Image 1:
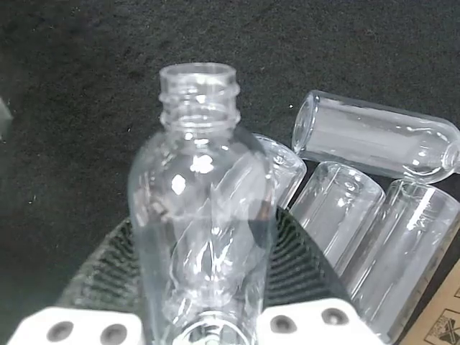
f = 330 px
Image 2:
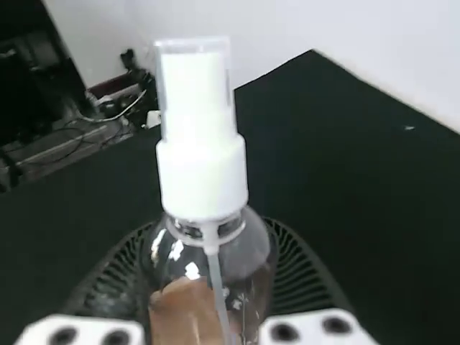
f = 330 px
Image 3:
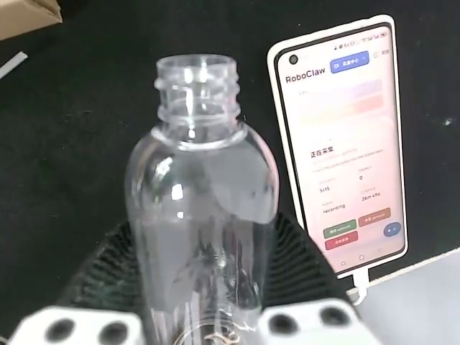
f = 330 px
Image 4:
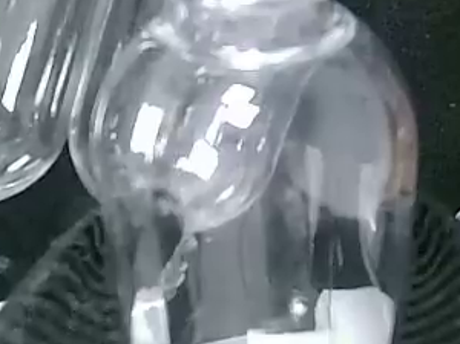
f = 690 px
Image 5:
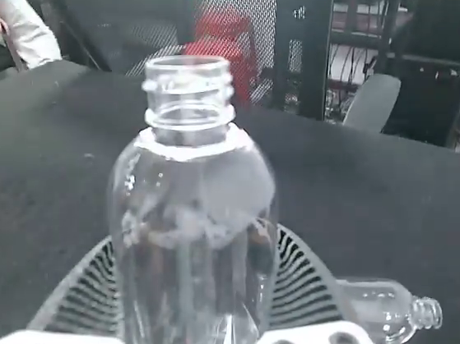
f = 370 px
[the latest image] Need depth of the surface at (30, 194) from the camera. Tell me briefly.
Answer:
About 41.9 cm from the camera.
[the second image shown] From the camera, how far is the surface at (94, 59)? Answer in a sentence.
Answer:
It's 156.9 cm away.
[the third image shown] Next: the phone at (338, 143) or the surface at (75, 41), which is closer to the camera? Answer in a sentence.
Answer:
The surface at (75, 41) sits closer.
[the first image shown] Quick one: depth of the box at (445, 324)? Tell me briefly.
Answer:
Estimated at 17.7 cm.
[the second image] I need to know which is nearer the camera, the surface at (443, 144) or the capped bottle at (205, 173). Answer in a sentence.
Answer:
The capped bottle at (205, 173) is closer.
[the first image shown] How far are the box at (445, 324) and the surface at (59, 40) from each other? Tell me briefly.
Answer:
Estimated: 29.3 cm.
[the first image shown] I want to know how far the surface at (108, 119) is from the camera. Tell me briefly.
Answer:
21.3 cm or so.
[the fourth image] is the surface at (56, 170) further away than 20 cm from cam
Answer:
No
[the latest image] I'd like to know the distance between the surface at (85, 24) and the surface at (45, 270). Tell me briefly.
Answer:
Around 57.7 cm.
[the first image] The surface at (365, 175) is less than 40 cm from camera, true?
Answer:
Yes
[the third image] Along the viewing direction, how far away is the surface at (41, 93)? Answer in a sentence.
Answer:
It's about 16.7 cm away.
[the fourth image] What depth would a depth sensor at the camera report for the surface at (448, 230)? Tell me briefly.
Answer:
Approximately 11.1 cm.
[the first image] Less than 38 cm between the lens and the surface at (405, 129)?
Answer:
Yes
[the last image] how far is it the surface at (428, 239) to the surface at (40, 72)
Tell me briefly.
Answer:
Around 72.9 cm.
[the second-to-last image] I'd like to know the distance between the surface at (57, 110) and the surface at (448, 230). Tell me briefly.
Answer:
Estimated: 8.3 cm.
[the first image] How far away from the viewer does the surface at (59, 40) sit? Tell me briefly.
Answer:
Somewhere near 22.1 cm.
